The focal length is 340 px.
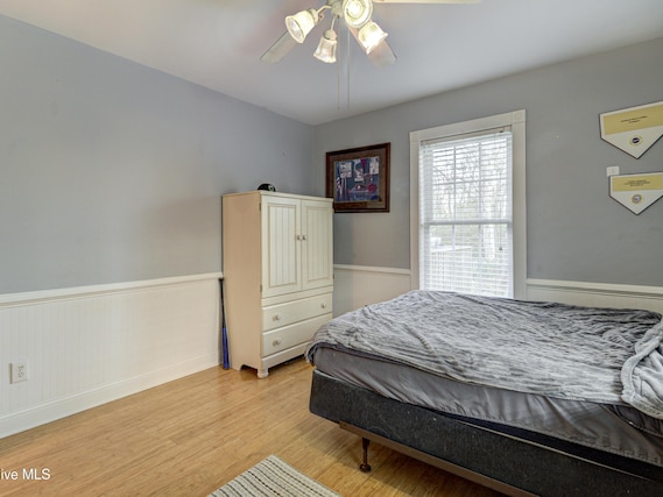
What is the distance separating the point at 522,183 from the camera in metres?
2.83

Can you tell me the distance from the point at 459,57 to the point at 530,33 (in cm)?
45

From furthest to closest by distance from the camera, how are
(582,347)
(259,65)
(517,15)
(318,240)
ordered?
(318,240) → (259,65) → (517,15) → (582,347)

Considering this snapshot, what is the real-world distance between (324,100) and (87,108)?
6.46ft

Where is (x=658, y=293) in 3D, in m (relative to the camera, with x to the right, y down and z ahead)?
(2.16, 0.30, 2.38)

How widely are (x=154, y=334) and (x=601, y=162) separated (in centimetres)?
357

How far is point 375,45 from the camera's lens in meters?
1.82

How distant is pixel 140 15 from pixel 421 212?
2.60m

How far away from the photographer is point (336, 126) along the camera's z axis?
12.9 feet

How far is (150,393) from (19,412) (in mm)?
759

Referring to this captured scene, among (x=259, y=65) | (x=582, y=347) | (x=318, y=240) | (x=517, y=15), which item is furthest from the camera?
(x=318, y=240)

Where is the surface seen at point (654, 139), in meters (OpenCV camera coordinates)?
(2.12, -0.72, 2.37)

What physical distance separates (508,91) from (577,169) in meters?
0.83

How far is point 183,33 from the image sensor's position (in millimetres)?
2165

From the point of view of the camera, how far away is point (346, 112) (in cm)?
369

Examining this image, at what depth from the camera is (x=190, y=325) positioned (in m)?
2.91

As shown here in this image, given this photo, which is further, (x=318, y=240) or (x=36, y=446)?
(x=318, y=240)

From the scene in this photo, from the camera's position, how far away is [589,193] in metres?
2.59

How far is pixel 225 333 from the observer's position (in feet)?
10.1

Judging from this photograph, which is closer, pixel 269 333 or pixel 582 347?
pixel 582 347

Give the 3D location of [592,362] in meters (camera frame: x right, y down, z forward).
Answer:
(1.06, 0.47, 1.45)

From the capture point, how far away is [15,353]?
1996 mm

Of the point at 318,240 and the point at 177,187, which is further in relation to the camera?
the point at 318,240
